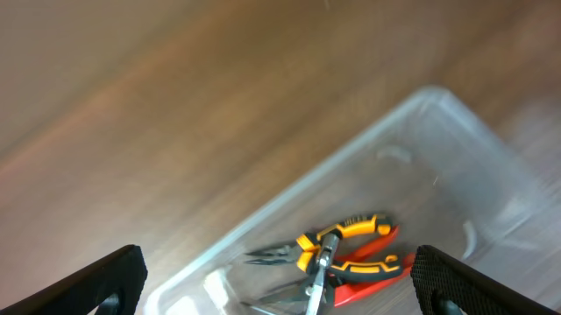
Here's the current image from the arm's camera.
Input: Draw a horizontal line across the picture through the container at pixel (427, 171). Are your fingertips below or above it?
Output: below
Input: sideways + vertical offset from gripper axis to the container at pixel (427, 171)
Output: 16.8 cm right / 8.4 cm down
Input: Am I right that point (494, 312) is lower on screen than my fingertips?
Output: yes
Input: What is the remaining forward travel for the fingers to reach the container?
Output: 21.5 cm
